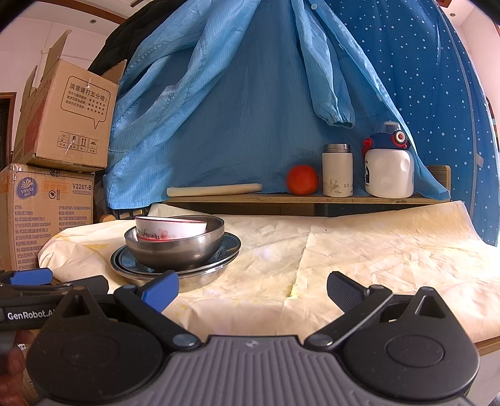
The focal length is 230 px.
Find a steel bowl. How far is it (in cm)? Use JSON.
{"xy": [178, 246], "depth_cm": 22.6}
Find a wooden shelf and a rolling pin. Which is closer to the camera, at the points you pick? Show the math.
Wooden shelf: pixel (306, 198), depth ≈ 46.5 cm
Rolling pin: pixel (215, 189), depth ≈ 53.7 cm
Depths: 46.5 < 53.7
Closer to the camera: wooden shelf
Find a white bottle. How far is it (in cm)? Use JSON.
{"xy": [389, 165], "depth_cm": 38.3}
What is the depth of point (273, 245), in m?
0.36
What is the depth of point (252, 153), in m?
0.55
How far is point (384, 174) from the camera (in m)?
0.39
